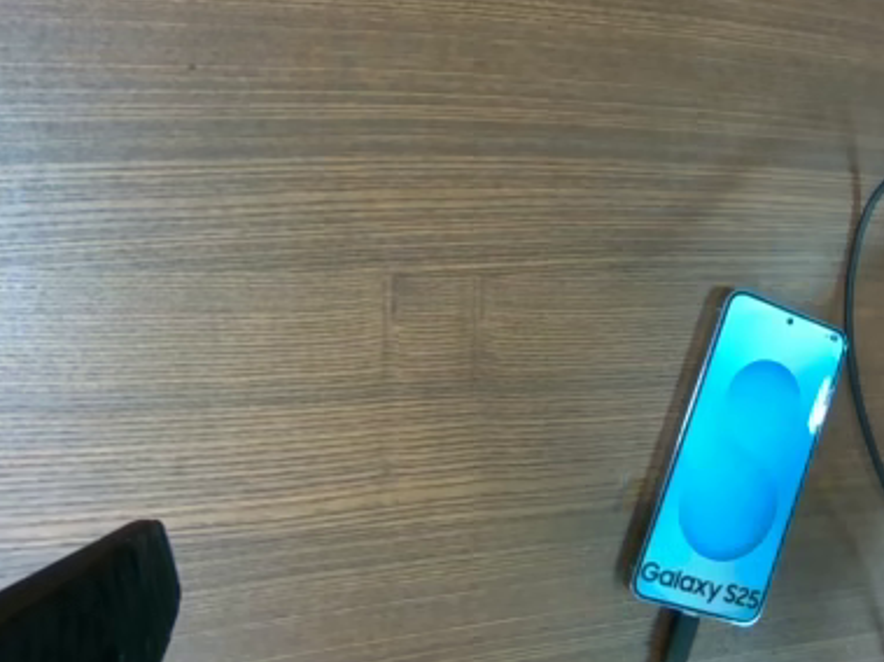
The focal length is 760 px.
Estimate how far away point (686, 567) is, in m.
0.341
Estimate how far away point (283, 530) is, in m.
0.294
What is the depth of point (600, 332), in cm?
33.4
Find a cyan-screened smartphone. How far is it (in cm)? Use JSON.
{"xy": [768, 376], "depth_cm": 35.1}
